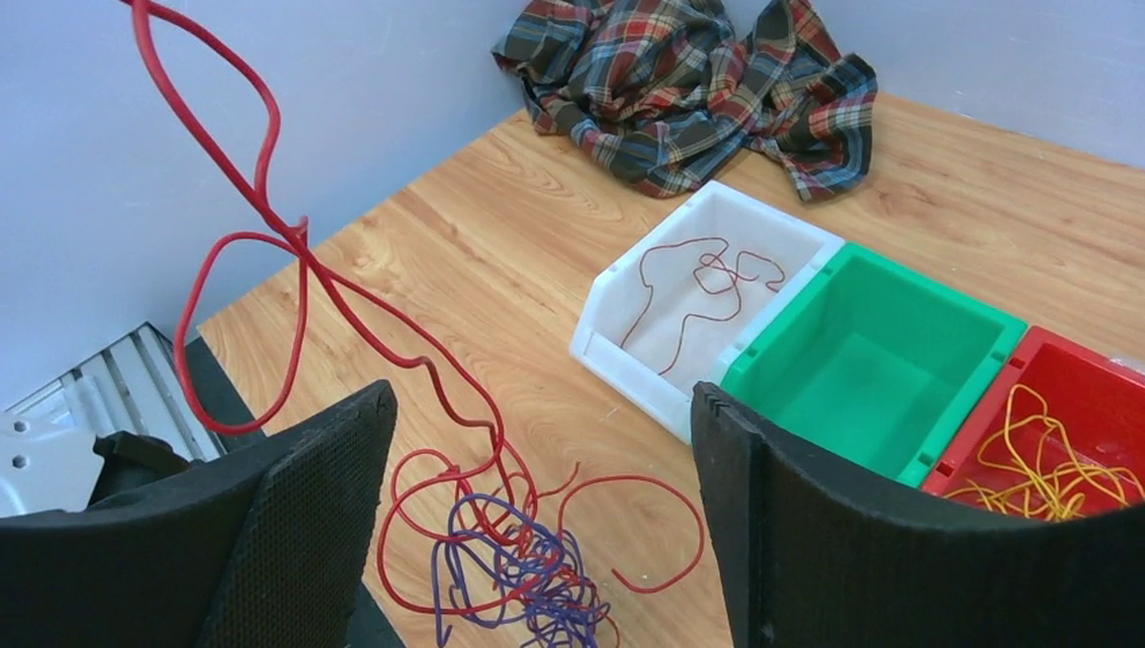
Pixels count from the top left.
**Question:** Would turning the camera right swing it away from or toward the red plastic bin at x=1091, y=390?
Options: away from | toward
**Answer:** toward

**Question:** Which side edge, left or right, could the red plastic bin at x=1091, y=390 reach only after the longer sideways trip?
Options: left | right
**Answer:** left

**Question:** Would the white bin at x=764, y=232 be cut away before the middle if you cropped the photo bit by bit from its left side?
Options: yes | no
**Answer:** no

